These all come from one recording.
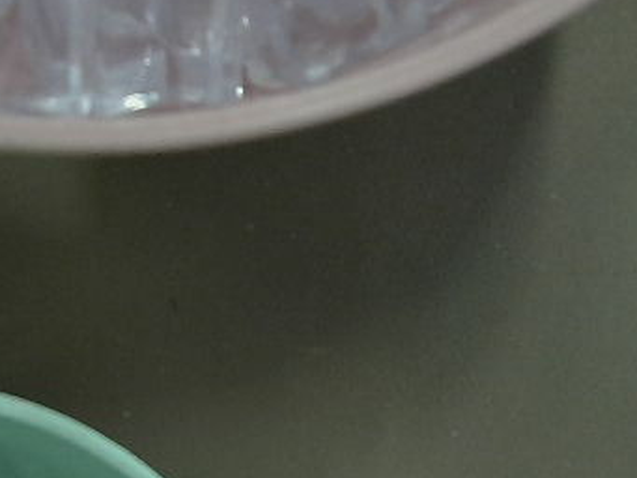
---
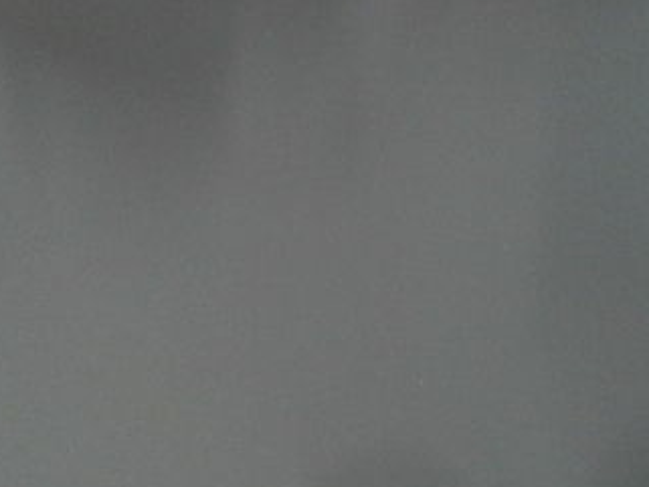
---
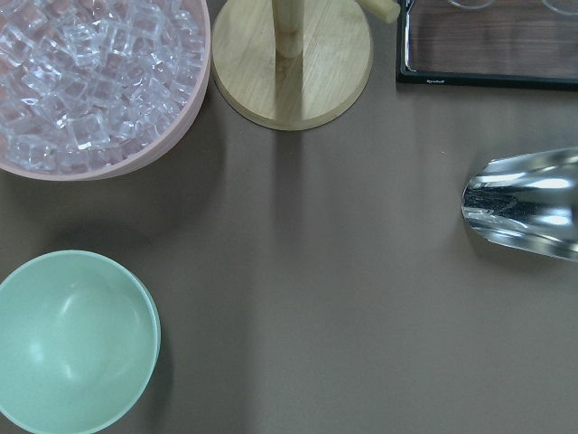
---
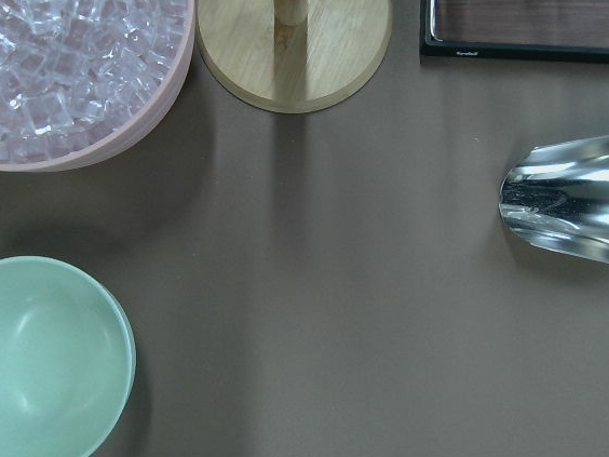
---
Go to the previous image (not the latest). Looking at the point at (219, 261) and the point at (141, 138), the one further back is the point at (219, 261).
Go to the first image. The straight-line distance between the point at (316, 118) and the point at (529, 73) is 5 in.
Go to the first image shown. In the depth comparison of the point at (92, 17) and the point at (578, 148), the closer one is the point at (92, 17).
